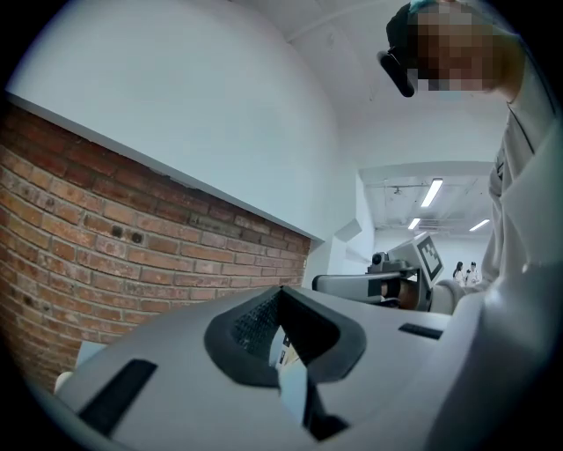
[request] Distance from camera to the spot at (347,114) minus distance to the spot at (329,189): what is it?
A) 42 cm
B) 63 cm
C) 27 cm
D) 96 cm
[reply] C) 27 cm
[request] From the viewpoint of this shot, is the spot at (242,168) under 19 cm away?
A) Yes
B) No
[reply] B) No
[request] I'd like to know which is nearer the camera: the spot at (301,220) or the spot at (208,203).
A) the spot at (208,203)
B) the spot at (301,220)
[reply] A) the spot at (208,203)
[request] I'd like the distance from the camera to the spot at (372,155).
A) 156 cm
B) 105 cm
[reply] B) 105 cm
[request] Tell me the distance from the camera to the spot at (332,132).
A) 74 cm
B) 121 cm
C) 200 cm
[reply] B) 121 cm
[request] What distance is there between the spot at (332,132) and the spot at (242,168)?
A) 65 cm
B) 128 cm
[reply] B) 128 cm
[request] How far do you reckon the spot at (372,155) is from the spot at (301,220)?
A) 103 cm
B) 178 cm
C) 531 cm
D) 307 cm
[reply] A) 103 cm
